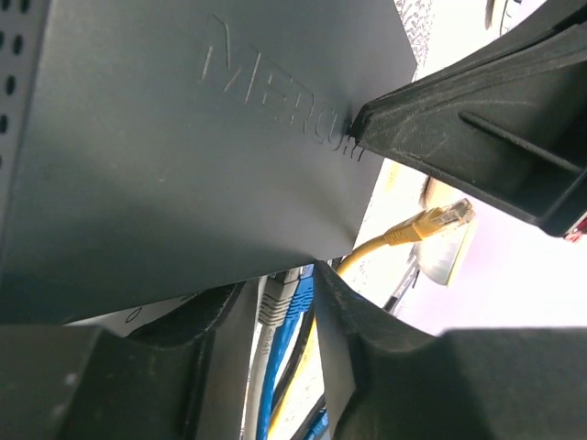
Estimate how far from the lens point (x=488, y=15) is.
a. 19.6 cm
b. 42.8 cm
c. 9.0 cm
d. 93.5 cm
b. 42.8 cm
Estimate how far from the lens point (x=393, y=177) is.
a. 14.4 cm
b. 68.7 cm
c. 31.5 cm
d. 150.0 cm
c. 31.5 cm
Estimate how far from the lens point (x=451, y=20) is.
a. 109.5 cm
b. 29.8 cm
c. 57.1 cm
b. 29.8 cm
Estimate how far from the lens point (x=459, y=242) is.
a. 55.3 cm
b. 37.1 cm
a. 55.3 cm
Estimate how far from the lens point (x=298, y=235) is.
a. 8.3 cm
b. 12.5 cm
b. 12.5 cm
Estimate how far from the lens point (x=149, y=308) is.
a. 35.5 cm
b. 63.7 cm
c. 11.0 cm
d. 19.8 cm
c. 11.0 cm
